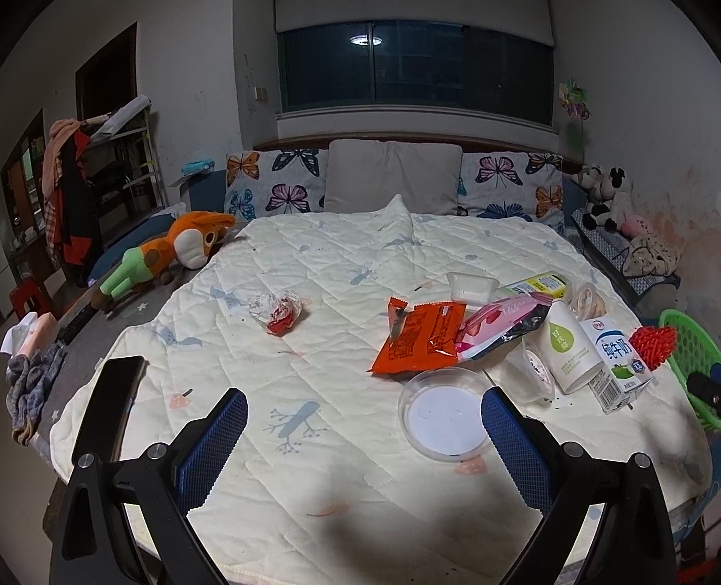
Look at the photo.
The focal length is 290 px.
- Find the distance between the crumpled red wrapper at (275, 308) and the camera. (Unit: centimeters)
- about 31.9 cm
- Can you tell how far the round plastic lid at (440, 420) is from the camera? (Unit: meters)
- about 0.232 m
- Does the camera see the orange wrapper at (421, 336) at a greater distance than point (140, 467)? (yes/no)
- yes
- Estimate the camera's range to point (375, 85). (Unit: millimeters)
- about 1728 mm
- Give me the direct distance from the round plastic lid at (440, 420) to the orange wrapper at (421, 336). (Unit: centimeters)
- about 8.3 cm
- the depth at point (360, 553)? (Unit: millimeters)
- about 140 mm
